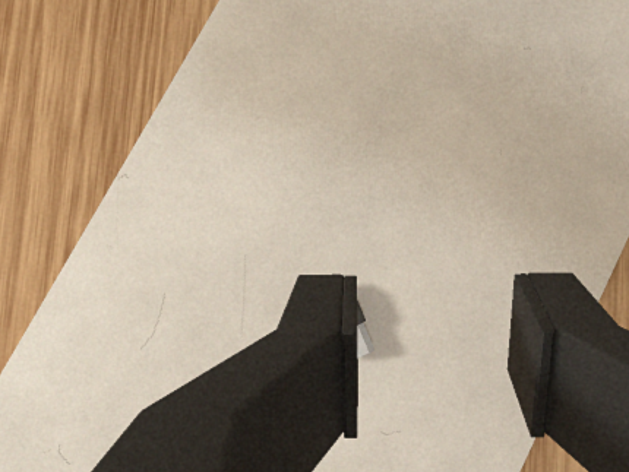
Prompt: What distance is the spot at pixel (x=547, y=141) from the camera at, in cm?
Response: 39.1 centimeters

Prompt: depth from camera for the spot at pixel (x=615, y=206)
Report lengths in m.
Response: 0.387 meters

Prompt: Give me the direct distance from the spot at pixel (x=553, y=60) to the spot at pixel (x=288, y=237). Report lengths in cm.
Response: 17.2 centimeters

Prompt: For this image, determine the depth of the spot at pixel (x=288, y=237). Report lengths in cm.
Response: 37.8 centimeters

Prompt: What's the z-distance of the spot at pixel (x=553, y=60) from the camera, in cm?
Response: 39.8 centimeters

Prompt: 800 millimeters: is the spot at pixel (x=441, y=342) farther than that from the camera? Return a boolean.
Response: false

